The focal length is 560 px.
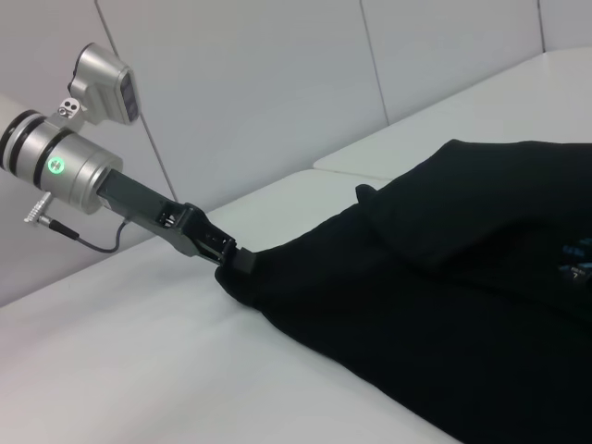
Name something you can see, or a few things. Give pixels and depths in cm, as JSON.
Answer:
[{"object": "shirt", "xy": [444, 306], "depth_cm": 40.2}]

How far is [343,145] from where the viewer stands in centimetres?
91.6

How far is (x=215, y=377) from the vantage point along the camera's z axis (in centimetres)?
40.7

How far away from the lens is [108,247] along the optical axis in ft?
2.46

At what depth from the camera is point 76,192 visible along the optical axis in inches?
18.84

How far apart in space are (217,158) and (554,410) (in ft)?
1.99

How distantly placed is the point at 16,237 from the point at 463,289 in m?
0.55

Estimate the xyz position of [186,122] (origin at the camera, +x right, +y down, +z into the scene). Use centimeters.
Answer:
(-15.9, -13.9, 77.4)

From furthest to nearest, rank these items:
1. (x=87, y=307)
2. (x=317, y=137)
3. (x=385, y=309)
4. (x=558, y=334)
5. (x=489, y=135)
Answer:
(x=317, y=137) > (x=489, y=135) > (x=87, y=307) > (x=385, y=309) > (x=558, y=334)

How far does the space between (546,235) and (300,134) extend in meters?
0.48

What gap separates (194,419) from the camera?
0.37m

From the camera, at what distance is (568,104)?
2.511ft

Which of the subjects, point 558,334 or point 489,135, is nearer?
point 558,334

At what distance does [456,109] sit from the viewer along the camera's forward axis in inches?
36.16

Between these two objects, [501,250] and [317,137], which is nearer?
[501,250]

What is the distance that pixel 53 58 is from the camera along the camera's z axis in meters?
0.68

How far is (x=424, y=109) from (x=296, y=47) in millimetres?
273

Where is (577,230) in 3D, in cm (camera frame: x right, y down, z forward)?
(21.8, 0.6, 44.7)
